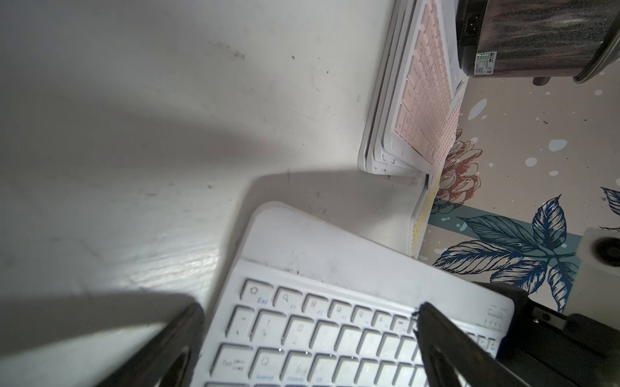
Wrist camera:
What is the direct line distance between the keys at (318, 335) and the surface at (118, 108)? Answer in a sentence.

It comes to 0.116 metres.

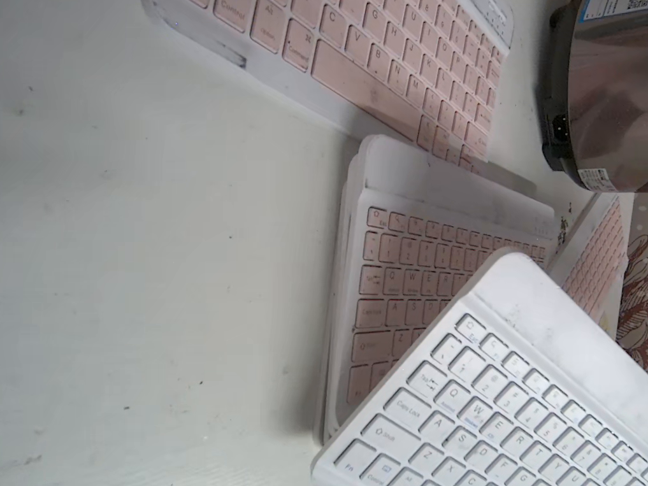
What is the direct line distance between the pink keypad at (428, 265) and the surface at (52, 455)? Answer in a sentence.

It comes to 0.193 metres.

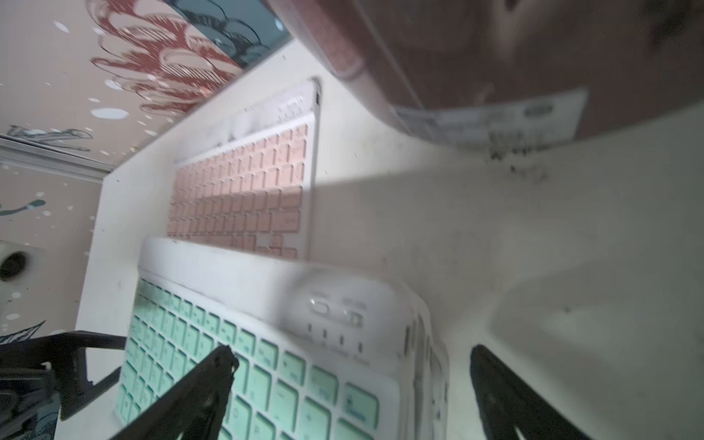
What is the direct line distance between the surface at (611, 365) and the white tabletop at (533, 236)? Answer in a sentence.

It comes to 0.047 metres.

